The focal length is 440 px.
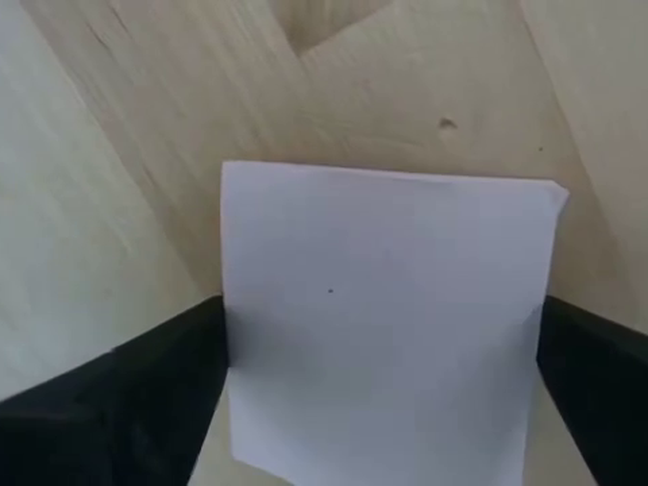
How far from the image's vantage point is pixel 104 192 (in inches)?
3.90

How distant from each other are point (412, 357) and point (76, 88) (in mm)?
92

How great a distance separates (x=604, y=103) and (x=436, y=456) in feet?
0.284

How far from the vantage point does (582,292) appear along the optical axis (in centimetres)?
9.5

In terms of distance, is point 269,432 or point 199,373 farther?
point 269,432

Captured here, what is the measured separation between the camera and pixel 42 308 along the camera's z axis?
10.6cm

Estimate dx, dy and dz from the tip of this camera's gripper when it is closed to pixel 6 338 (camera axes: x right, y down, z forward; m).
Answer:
(-0.094, 0.004, 0.001)

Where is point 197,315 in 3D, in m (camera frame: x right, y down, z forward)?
(-0.025, 0.015, 0.090)

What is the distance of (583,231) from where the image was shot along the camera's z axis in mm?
93

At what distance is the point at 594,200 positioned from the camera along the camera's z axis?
3.58 inches

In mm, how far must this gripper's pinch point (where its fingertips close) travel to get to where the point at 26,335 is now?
89

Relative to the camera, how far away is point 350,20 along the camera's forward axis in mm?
87

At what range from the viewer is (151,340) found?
7.8 centimetres

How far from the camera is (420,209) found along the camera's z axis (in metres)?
0.085

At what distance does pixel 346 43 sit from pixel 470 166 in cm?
3.6

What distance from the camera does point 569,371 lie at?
9.0cm

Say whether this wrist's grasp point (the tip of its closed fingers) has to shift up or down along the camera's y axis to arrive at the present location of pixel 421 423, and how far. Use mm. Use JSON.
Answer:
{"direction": "down", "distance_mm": 23}

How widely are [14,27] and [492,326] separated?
0.385 feet

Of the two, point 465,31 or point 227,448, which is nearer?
point 465,31

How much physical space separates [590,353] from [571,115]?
0.160 ft

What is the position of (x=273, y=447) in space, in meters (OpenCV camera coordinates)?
(-0.012, 0.049, 0.106)

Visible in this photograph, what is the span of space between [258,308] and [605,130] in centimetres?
8.4

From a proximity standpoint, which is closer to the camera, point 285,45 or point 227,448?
point 285,45

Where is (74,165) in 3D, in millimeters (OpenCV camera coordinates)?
(-54, -17, 98)

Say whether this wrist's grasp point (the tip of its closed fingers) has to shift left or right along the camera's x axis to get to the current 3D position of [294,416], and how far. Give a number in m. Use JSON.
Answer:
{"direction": "left", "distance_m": 0.024}
